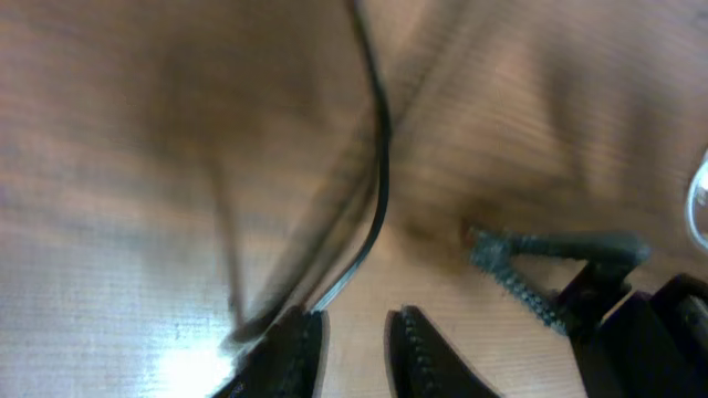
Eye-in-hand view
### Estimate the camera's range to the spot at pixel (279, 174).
It's roughly 6.3 inches from the lens.

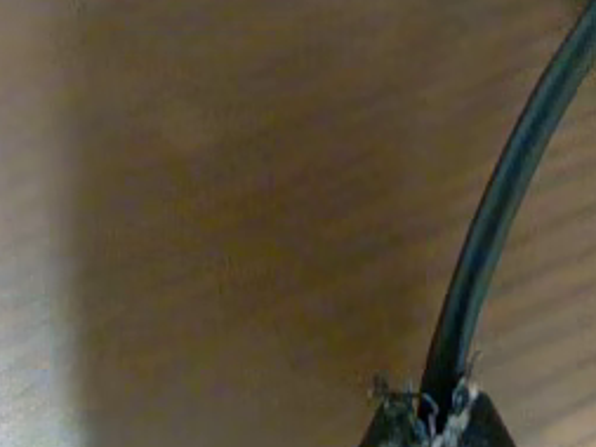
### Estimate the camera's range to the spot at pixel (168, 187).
It's roughly 4.1 inches from the lens.

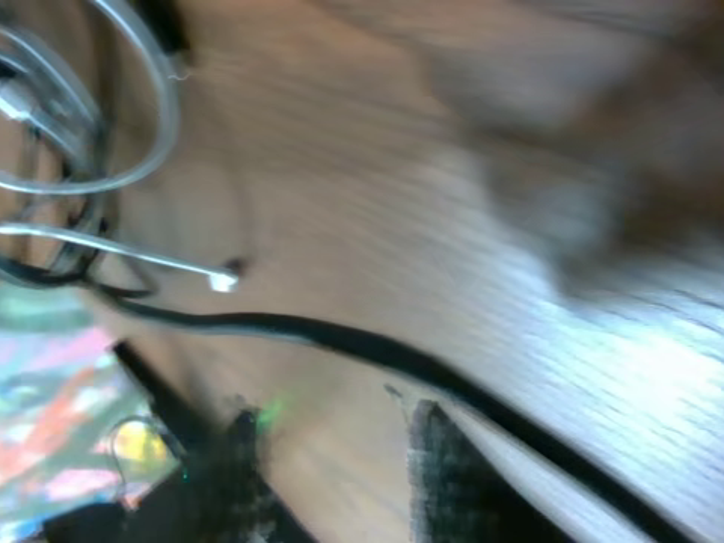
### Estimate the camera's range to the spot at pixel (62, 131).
It's roughly 7.6 inches from the lens.

